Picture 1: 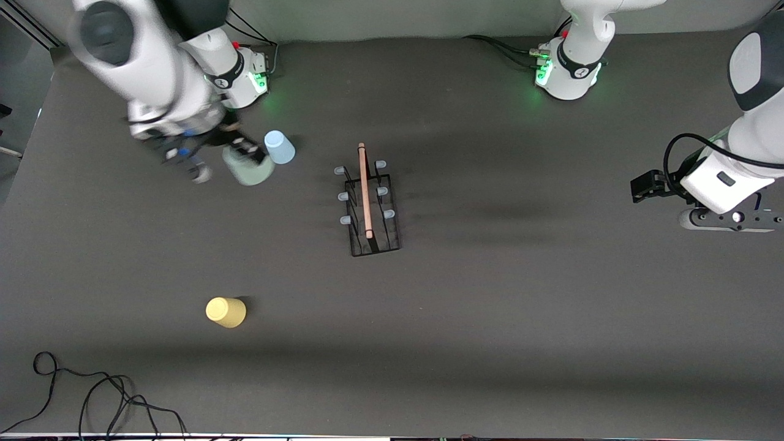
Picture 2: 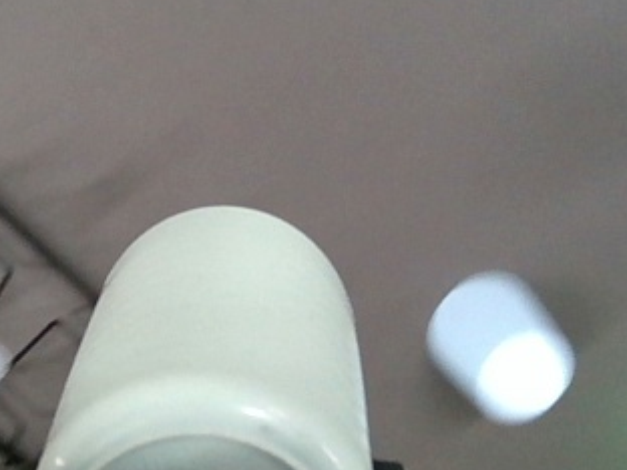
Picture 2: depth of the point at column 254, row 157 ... 51.4 cm.
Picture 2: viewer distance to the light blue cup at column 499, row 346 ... 48.8 cm.
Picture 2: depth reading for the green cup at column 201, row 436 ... 11.6 cm.
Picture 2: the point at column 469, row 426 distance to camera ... 59.7 cm.
